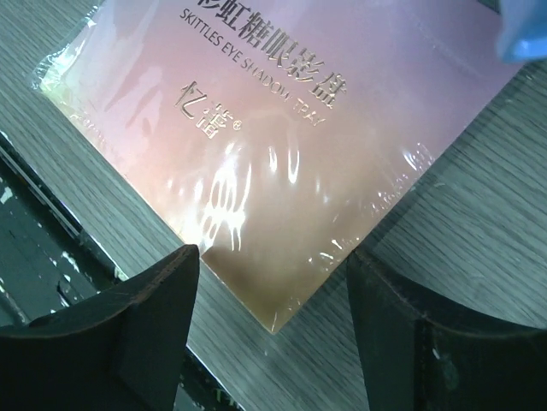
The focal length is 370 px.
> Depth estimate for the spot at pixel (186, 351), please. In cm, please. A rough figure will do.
approximately 17 centimeters
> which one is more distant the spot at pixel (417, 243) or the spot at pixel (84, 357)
the spot at pixel (417, 243)
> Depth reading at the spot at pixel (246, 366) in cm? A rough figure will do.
approximately 16 centimeters
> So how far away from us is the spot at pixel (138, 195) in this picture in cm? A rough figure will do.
approximately 18 centimeters
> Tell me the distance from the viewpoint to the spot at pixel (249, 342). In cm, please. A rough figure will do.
approximately 16 centimeters
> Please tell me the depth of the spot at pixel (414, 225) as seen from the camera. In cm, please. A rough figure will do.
approximately 15 centimeters
